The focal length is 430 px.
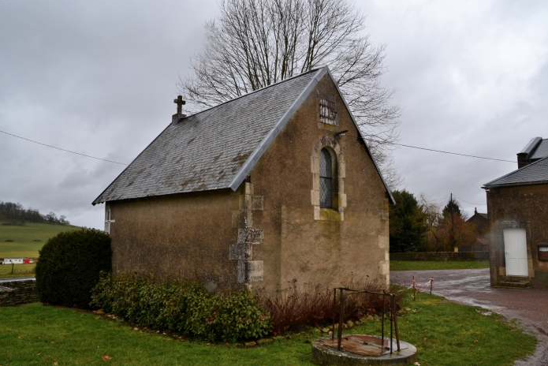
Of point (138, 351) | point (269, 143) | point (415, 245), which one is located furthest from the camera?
point (415, 245)

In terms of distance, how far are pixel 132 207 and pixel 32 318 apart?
397 cm

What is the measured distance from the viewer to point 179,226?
1117cm

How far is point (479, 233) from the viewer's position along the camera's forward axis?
6139cm

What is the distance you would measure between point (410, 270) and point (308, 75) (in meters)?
19.7

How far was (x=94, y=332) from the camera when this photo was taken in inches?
380

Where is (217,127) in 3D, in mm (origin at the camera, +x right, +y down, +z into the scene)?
(-1749, -1714, 13289)

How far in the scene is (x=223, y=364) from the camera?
7273 mm

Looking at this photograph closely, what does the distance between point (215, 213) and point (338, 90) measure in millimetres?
5010

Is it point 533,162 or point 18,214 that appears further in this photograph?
point 18,214

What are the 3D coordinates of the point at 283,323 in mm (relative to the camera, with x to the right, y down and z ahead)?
(202, 3002, 9206)

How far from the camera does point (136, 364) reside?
7341mm

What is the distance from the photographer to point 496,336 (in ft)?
30.6

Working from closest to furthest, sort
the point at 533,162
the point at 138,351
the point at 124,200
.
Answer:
1. the point at 138,351
2. the point at 124,200
3. the point at 533,162

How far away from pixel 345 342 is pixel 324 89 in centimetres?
677

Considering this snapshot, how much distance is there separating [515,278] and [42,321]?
17.9 meters

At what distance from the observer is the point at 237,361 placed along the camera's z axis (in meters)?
7.47

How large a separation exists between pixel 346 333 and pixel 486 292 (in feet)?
32.5

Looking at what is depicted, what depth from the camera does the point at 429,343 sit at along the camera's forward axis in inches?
344

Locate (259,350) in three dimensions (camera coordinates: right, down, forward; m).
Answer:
(-0.28, 3.15, 8.12)

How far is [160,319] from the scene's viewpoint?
9.95 metres

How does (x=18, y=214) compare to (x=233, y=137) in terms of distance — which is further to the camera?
(x=18, y=214)
